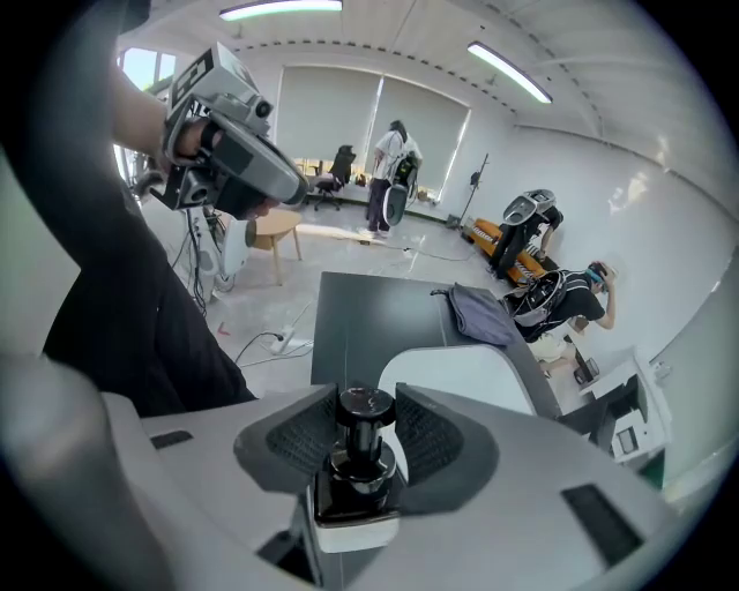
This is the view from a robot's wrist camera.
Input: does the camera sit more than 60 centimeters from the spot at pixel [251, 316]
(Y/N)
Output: Y.
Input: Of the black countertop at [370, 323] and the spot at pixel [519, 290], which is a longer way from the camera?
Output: The spot at pixel [519, 290].
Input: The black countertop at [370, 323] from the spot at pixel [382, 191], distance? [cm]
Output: Approximately 221.5 centimeters.
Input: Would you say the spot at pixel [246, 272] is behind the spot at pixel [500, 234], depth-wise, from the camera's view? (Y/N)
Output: N.
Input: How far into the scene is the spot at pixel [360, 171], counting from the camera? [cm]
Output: Approximately 278.6 centimeters.
